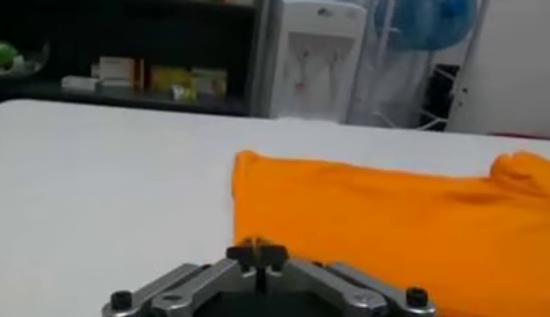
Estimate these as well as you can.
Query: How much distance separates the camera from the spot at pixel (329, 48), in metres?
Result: 1.585 metres
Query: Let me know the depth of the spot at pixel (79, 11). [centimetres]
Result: 172.4 centimetres
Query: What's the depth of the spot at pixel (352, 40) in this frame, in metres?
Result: 1.585 metres
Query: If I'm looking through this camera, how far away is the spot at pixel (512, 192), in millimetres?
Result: 509 millimetres
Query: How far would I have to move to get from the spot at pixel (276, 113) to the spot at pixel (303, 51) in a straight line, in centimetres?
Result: 24.6 centimetres
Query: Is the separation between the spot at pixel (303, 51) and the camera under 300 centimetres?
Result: Yes
